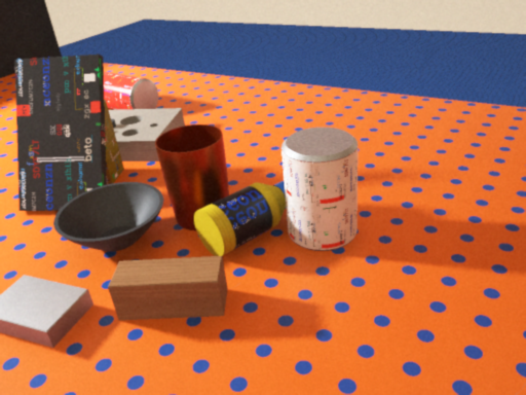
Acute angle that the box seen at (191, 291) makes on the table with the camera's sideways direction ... 2°
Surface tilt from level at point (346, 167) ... 90°
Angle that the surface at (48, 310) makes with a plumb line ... 90°
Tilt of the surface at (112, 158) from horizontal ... 90°
